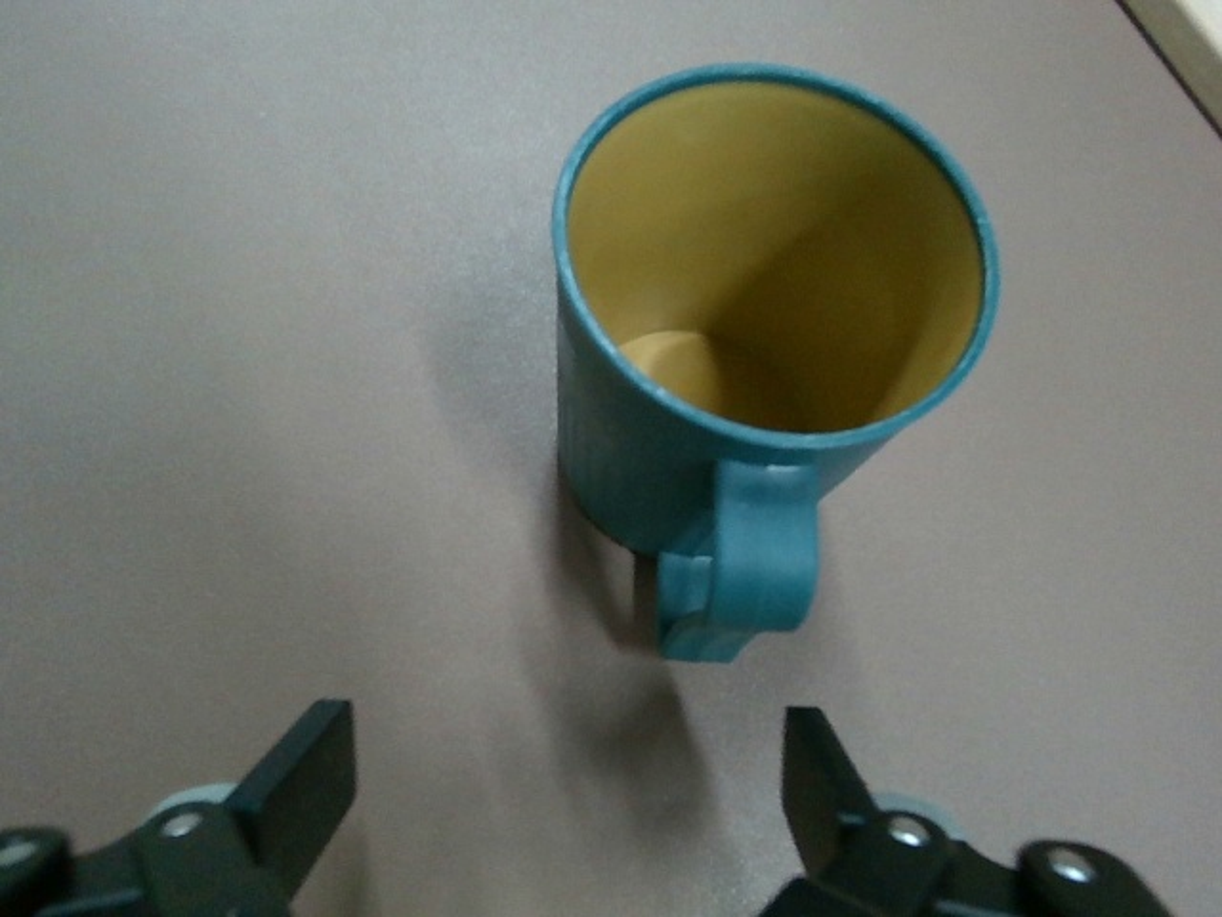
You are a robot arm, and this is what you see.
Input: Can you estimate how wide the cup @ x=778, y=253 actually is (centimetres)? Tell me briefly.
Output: The cup @ x=778, y=253 measures 6.6 centimeters across.
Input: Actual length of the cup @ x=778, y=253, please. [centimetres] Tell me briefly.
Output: The longest visible dimension of the cup @ x=778, y=253 is 11.8 centimeters.
